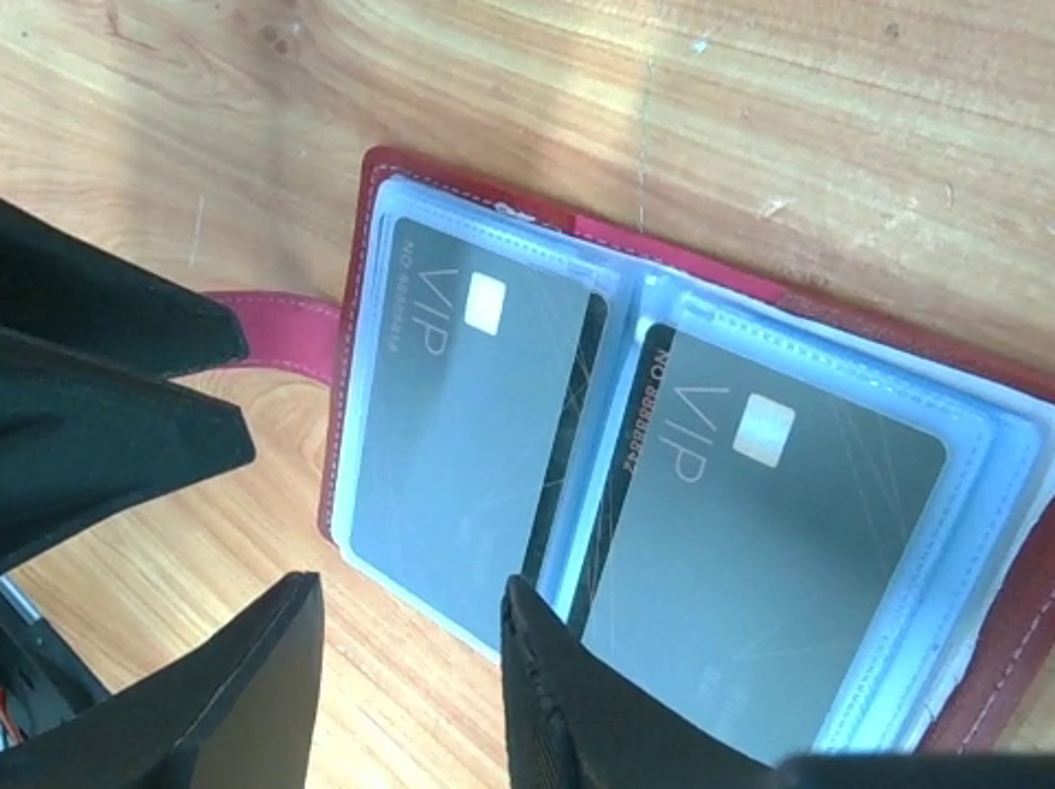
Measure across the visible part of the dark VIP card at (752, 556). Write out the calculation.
True size ≈ 5.2 cm
Edges: (605, 494), (875, 609)
Size in pixels = √((875 - 605)² + (609 - 494)²) = 293 px
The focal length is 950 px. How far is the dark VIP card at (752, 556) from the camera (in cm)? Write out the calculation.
Depth = focal length × true size / size in pixels = 950 × 5.2 / 293 = 16.9 cm
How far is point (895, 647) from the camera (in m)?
0.151
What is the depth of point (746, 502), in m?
0.162
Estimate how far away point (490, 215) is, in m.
0.188
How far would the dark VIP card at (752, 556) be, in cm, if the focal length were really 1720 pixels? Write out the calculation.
Depth = focal length × true size / size in pixels = 1720 × 5.2 / 293 = 30.5 cm
